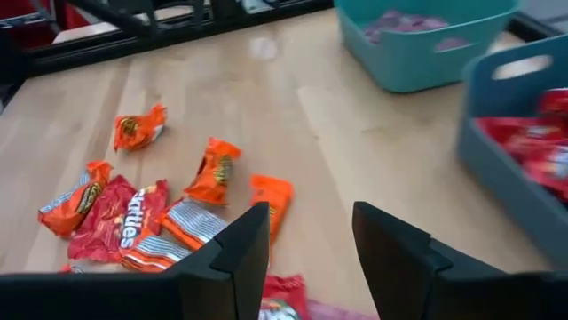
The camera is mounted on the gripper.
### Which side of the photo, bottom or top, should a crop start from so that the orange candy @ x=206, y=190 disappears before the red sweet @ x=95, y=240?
top

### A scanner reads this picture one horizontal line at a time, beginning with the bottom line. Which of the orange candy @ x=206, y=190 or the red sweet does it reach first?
the red sweet

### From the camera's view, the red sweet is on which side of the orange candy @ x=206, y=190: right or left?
left

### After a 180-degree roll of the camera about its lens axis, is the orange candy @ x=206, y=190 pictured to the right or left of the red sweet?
left

